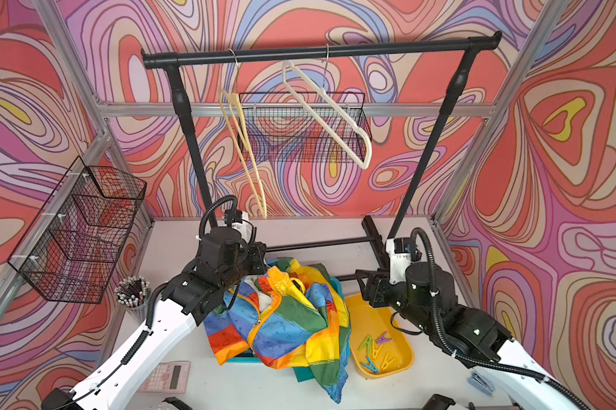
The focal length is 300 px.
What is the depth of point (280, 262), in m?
0.90
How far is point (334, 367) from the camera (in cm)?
68.7
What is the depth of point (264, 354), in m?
0.69
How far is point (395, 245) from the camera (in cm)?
59.9
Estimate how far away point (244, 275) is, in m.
0.62
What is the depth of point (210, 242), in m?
0.52
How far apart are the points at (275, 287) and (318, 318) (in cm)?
12.0
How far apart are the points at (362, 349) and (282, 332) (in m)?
0.34
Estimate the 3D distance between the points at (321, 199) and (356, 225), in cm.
17.2
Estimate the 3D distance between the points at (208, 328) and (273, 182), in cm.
60.0
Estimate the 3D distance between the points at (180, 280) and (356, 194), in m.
0.85
